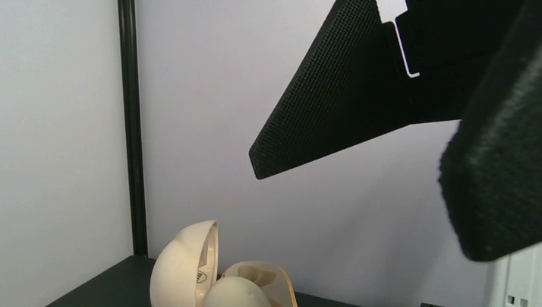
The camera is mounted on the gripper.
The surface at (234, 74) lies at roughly 74 centimetres from the camera.
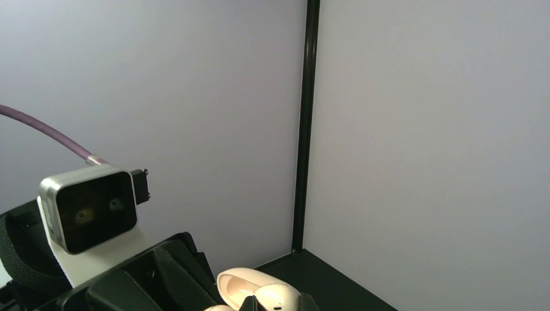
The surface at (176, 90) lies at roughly 68 centimetres from the camera.
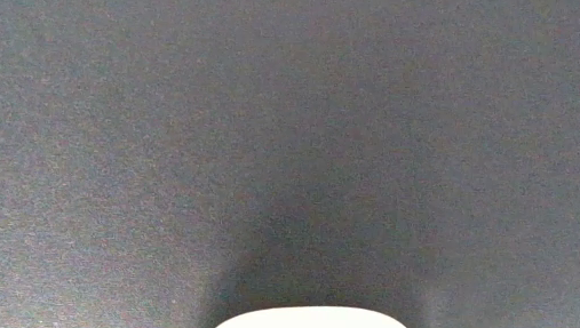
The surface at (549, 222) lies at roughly 13 centimetres from the camera.
